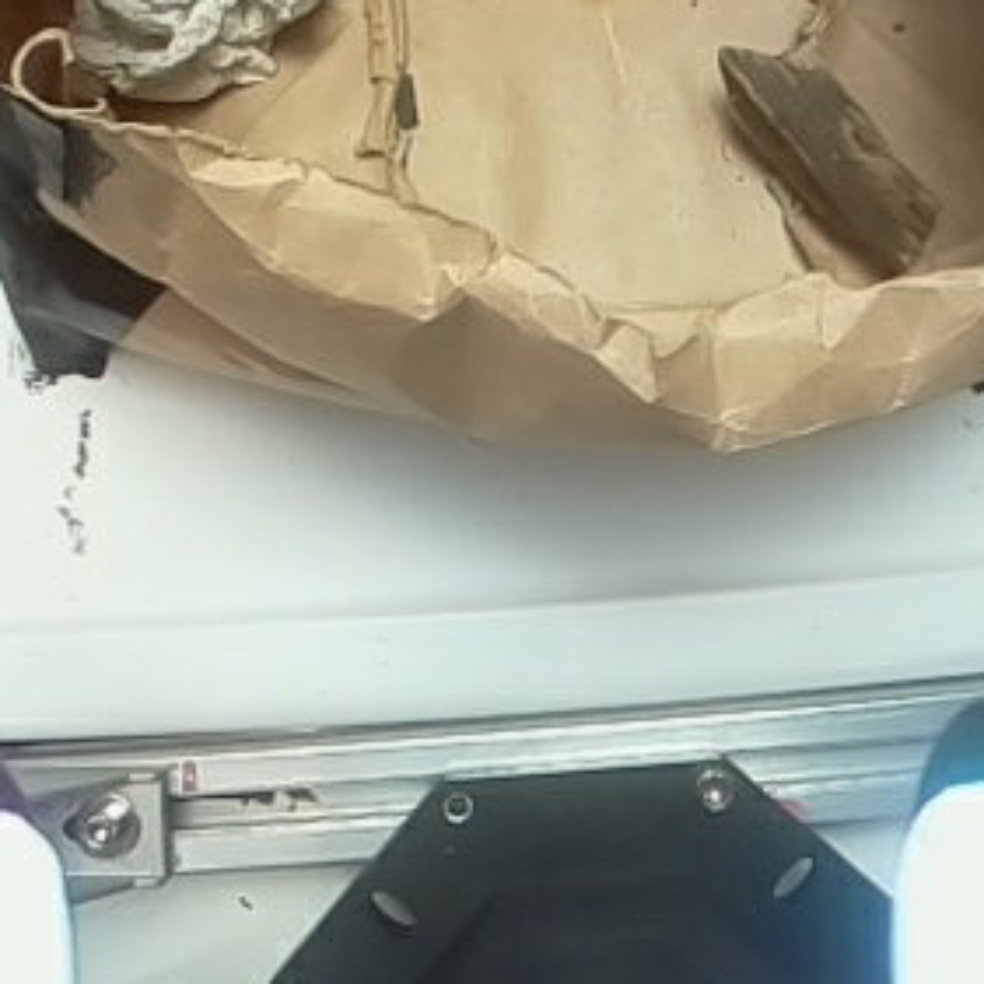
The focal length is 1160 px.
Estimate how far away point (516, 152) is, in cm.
29.1
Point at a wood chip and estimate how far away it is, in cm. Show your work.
Pixel: (831, 162)
Edge pixels: (734, 46), (919, 251)
Apparent span = √((919 − 734)² + (251 − 46)²) = 276 px
Actual span ≈ 6.7 cm
Depth = focal length × actual span / apparent span = 1160 × 6.7 / 276 = 28.2 cm
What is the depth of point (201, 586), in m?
0.30
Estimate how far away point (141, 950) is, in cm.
29.6
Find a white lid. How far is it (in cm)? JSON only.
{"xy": [541, 523], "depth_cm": 29.9}
